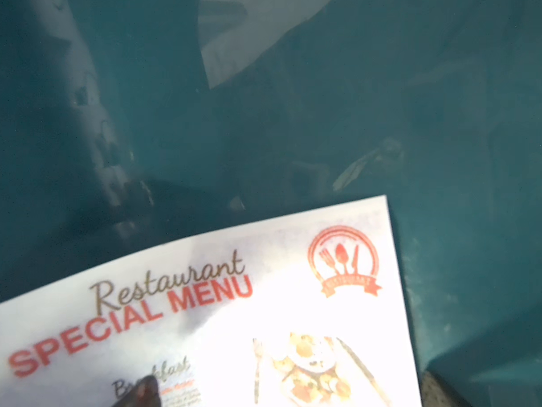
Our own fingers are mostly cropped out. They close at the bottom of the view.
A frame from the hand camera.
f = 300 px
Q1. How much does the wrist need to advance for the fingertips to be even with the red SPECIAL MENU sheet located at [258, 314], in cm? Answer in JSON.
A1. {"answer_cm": 1.4}

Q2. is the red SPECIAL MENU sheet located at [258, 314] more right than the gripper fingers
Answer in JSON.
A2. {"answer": false}

